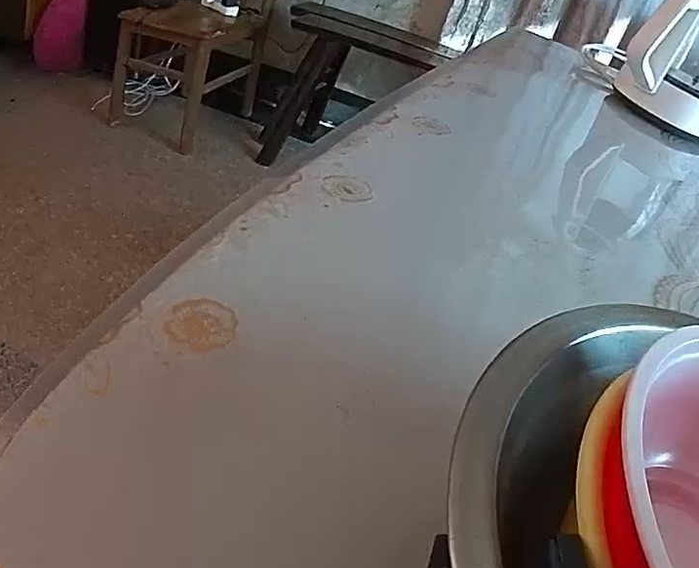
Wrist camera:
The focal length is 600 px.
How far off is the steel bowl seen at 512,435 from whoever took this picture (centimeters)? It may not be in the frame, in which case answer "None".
Approx. 12.4 centimeters

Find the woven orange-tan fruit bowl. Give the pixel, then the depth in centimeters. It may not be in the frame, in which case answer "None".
None

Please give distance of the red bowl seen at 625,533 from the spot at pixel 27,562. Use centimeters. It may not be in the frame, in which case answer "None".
Approx. 14.3 centimeters

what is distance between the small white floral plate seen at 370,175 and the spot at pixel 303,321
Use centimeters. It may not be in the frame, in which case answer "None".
None

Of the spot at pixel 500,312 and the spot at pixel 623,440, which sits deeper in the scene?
The spot at pixel 500,312

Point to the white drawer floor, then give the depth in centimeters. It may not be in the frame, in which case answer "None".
None

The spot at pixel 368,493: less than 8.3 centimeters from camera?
No

